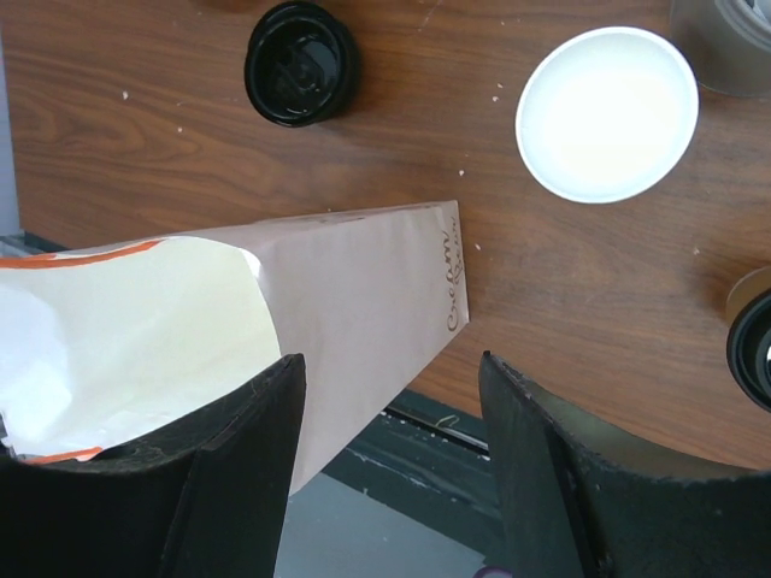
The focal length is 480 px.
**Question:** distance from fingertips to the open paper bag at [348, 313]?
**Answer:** About 9.4 cm

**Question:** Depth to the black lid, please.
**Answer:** About 38.5 cm

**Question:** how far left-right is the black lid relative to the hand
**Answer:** Left 7.6 cm

